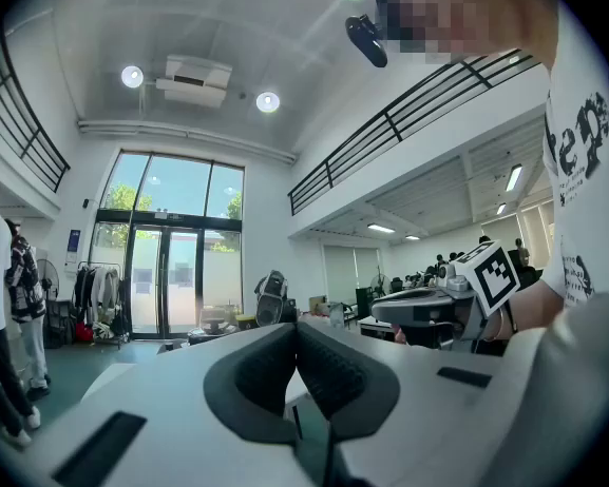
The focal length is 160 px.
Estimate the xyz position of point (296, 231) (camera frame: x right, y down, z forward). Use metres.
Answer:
(-0.246, -0.357, 4.640)

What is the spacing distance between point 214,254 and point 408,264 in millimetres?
7785

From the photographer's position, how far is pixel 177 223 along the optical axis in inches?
132.91

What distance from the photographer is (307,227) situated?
4293 mm

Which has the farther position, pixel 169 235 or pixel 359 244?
pixel 359 244

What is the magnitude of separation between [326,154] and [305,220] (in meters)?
1.888

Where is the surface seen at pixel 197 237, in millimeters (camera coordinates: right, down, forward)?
(-2747, -164, 3625)

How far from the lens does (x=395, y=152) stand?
2350 millimetres

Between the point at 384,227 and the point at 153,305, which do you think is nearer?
the point at 153,305

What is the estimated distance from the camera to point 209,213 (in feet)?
12.917

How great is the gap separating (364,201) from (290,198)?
2651 mm

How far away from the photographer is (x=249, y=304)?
12.481ft

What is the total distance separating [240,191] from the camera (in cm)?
459.8

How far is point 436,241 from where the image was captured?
5.816 meters

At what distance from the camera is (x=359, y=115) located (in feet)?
10.180

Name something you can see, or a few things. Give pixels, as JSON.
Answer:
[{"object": "black-railed mezzanine", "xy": [411, 111]}, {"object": "clothes rack", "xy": [95, 300]}]

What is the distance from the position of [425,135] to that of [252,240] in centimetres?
437.6
